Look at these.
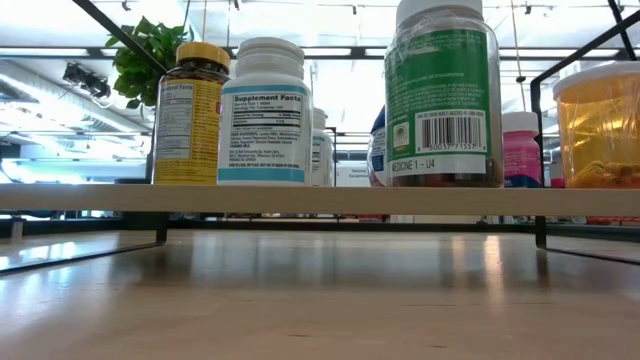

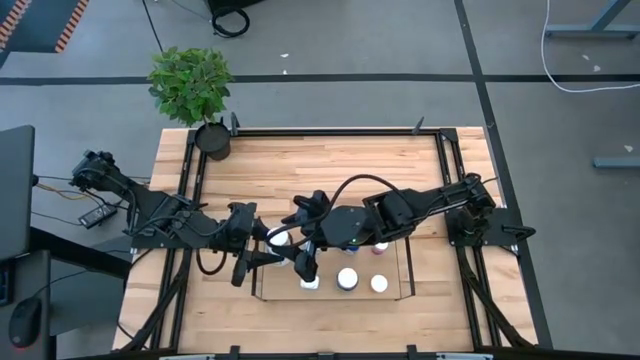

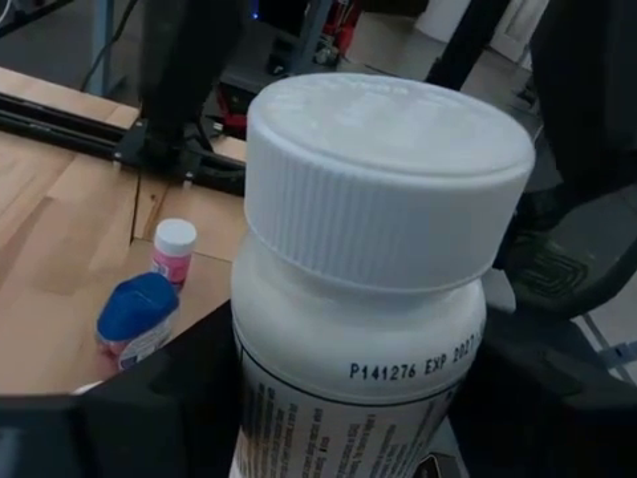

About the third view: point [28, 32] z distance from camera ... 2.79 meters.
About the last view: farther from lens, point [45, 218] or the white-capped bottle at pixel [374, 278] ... Point [45, 218].
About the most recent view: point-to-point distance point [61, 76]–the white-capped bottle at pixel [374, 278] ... 3.08 meters.
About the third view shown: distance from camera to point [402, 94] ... 0.08 meters.
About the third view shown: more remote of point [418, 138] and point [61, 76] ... Point [61, 76].
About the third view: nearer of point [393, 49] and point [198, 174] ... Point [198, 174].
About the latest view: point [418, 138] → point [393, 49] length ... 4.80 meters.
